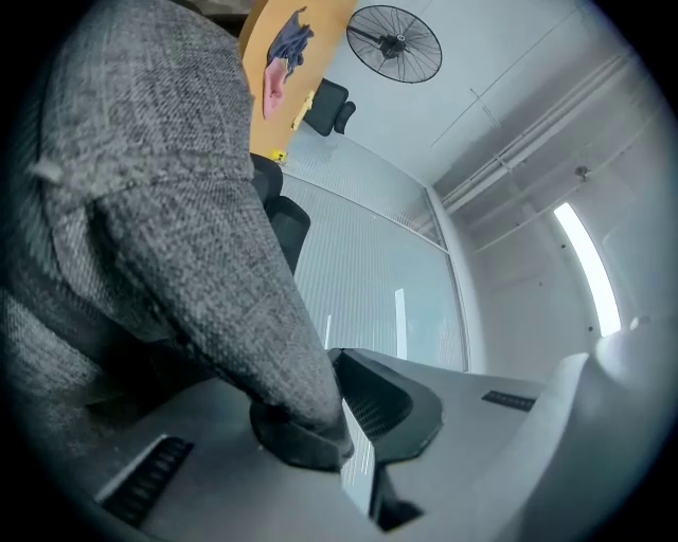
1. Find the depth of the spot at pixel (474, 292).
1387 mm.
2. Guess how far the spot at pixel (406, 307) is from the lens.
893 mm.
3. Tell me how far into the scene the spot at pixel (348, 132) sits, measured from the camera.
1416 mm.
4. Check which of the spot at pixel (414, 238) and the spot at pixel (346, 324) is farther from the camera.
The spot at pixel (414, 238).
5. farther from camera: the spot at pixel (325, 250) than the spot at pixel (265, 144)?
Yes.
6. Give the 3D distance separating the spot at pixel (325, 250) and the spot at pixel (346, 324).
371 mm.
